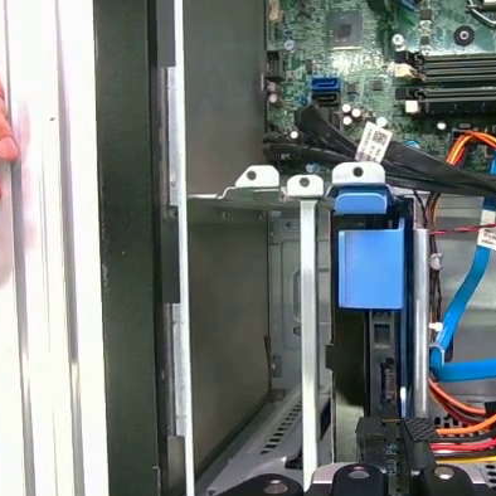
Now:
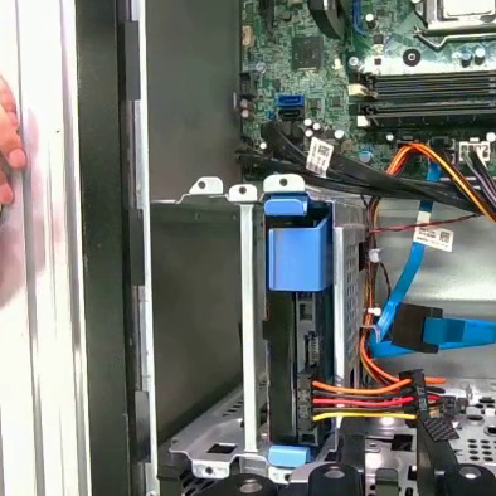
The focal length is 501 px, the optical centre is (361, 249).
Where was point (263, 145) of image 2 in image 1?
[294, 134]
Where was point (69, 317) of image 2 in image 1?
[66, 330]
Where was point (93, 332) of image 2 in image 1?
[115, 363]
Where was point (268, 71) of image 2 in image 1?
[299, 50]
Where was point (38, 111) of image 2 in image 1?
[29, 97]
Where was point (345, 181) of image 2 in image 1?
[402, 175]
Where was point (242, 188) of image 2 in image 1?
[303, 179]
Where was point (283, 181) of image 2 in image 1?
[358, 171]
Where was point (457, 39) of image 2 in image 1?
out of view
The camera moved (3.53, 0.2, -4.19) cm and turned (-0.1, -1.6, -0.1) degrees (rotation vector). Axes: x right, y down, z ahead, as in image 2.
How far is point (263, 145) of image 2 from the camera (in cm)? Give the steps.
Same point in image 1: (294, 134)
Lens distortion: small
With the camera's turn undone = (294, 134) rotated by (0.1, 1.6, 0.1) degrees = (308, 133)
Disparity in x = 308 - 263 = 45 px
Pixels from centre = 308 - 361 = -53 px
Depth = (focal length * move right - pixels from centre * move ahead) / disparity = (501 * 3.53 - (-53) * (-4.19)) / 45 = (1768.53 - 222.07) / 45 = 1546.46 / 45 = 34.4 cm
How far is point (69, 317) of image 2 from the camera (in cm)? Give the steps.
Same point in image 1: (66, 330)
Lens distortion: small
With the camera's turn undone = (66, 330) rotated by (0.1, 1.6, 0.1) degrees = (84, 327)
Disparity in x = 84 - 69 = 15 px
Pixels from centre = 84 - 361 = -277 px
Depth = (focal length * move right - pixels from centre * move ahead) / disparity = (501 * 3.53 - (-277) * (-4.19)) / 15 = (1768.53 - 1160.63) / 15 = 607.9 / 15 = 40.5 cm
